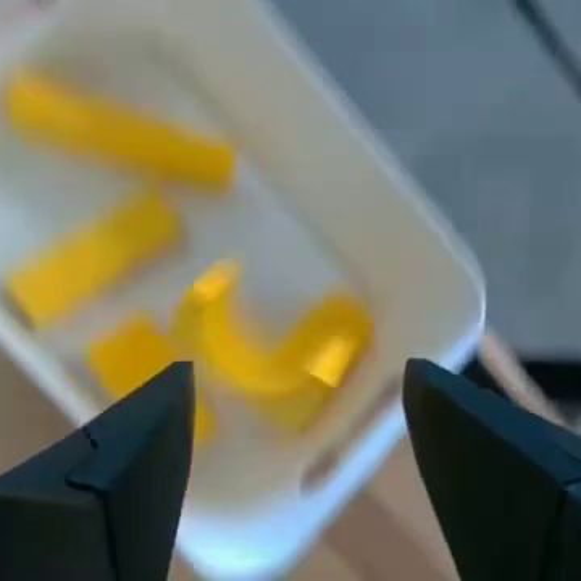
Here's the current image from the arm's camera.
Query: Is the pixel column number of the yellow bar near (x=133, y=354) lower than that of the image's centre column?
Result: yes
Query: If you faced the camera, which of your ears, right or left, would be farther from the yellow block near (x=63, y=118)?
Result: left
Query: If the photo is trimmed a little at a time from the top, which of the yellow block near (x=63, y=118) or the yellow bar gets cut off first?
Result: the yellow block
